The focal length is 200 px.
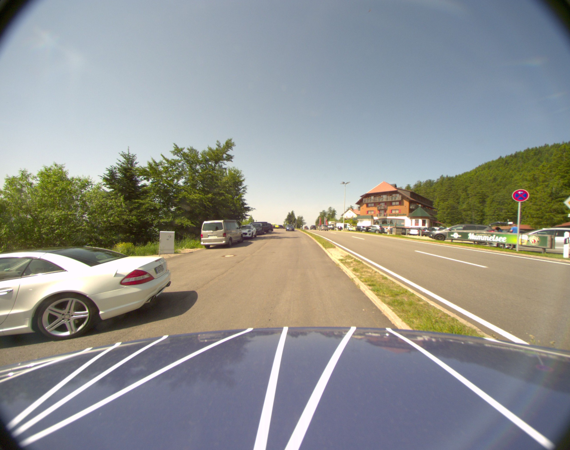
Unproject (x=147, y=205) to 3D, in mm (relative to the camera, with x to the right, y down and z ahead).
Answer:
(-10805, -1667, 15582)

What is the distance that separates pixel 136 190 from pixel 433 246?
2326 centimetres

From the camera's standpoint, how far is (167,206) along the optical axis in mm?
17672

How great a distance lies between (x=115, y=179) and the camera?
1547 centimetres

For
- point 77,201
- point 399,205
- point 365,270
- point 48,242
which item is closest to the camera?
point 365,270

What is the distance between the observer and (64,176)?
11.7 m

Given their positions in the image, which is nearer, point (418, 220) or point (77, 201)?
point (77, 201)

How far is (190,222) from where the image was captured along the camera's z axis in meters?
16.6

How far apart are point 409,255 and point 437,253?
6.16 feet

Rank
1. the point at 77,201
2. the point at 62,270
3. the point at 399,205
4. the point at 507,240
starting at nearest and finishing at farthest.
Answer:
the point at 62,270
the point at 507,240
the point at 77,201
the point at 399,205

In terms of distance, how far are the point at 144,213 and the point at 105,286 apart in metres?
15.2

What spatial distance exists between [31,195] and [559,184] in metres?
77.6

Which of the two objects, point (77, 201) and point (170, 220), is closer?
point (77, 201)

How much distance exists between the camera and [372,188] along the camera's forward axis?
79.0 metres

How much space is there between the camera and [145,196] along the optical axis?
1661cm

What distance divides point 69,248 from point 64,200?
154 inches

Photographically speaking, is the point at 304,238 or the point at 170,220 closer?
the point at 170,220

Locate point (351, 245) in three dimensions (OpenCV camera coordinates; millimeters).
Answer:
(4549, 1304, 13899)

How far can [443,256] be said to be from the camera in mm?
9471

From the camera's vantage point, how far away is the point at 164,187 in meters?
16.0

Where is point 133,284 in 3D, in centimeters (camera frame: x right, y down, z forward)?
(-252, 95, 330)

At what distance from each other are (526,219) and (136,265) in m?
69.5

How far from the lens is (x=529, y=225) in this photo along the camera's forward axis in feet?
144
